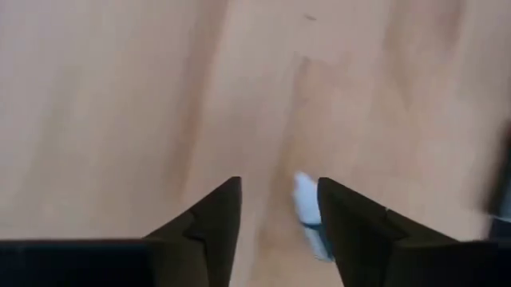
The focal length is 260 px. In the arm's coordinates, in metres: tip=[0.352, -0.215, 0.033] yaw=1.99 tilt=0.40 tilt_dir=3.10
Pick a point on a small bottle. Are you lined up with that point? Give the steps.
Small bottle: pixel (306, 186)
Going straight down, the gripper lands at: (263, 180)
Gap right in the picture ≈ 0.024 m
Gap up in the picture ≈ -0.004 m
Picture right, in the arm's axes = (cos(yaw), sin(yaw)) = (cos(1.99), sin(1.99)) = (-0.407, 0.913)
Picture up, in the arm's axes = (-sin(yaw), cos(yaw)) = (-0.913, -0.407)
Move = gap right × picture right + gap up × picture up = 0.024 × (-0.407, 0.913) + (-0.004) × (-0.913, -0.407) = (-0.006, 0.024) m
Goal = tip + move = (0.352, -0.215) + (-0.006, 0.024) = (0.346, -0.191) m
Distance to move = √((-0.006)² + 0.024²) = 0.025 m
Lined up (within 0.02 m)? 0.025 ≥ 0.02, so no
